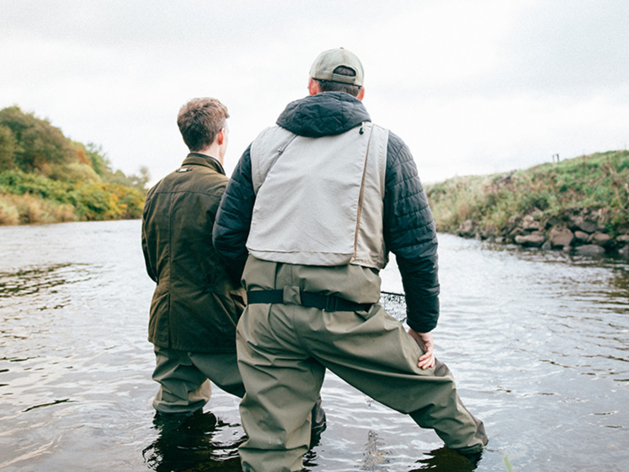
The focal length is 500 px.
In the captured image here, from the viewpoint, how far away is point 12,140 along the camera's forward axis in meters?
55.1

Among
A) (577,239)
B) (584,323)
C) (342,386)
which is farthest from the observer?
(577,239)

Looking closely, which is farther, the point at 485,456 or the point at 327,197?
the point at 485,456

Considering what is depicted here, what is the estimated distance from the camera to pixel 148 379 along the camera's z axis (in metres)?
4.39

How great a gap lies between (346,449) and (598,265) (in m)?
10.5

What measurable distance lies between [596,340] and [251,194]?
4.72 meters

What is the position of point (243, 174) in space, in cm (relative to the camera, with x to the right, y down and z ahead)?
(-34, -30, 242)

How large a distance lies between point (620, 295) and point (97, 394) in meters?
7.59

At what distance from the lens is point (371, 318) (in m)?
2.21

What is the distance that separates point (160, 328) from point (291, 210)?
4.62ft

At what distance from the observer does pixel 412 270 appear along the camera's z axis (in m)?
2.30

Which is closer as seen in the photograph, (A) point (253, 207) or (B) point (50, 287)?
(A) point (253, 207)

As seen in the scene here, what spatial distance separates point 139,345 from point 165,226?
291 centimetres

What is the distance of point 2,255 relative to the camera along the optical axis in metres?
14.7

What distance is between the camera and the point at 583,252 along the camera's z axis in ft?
46.9

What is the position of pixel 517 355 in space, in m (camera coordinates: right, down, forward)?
(2.03, 1.20, 5.00)

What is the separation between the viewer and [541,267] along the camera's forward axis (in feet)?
37.6

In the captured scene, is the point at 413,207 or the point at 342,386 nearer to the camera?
the point at 413,207

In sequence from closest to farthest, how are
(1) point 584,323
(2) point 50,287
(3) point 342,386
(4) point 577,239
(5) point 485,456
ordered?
(5) point 485,456, (3) point 342,386, (1) point 584,323, (2) point 50,287, (4) point 577,239

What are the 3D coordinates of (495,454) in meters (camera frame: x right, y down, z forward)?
(1.06, 1.28, 2.92)

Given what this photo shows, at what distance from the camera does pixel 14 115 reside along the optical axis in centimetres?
6168

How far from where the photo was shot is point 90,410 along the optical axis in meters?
3.67

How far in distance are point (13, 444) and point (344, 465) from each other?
2.02 metres
